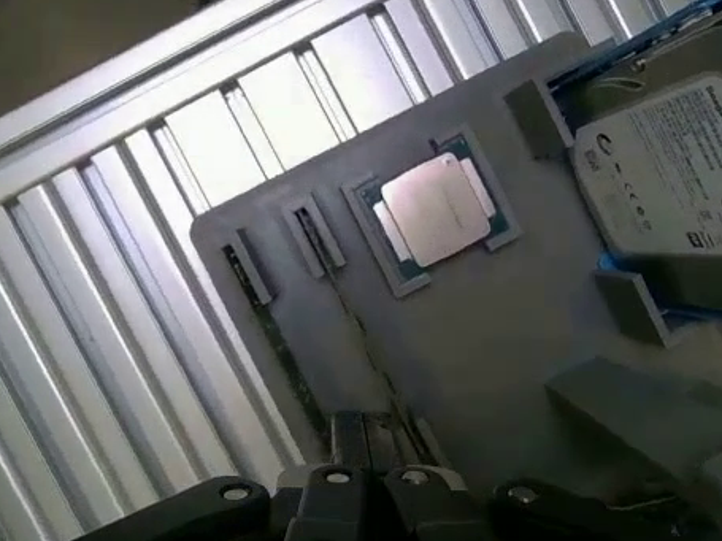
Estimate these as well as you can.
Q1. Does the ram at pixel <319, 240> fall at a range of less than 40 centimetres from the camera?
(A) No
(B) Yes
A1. B

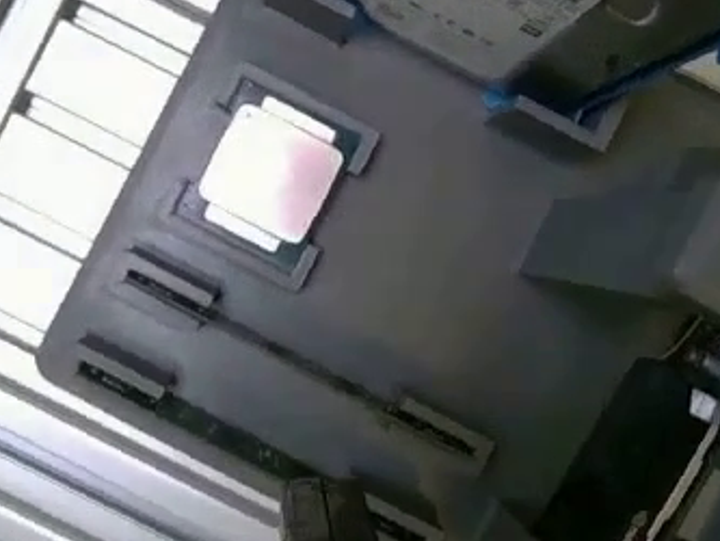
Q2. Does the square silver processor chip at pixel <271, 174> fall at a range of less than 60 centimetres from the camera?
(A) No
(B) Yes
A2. B

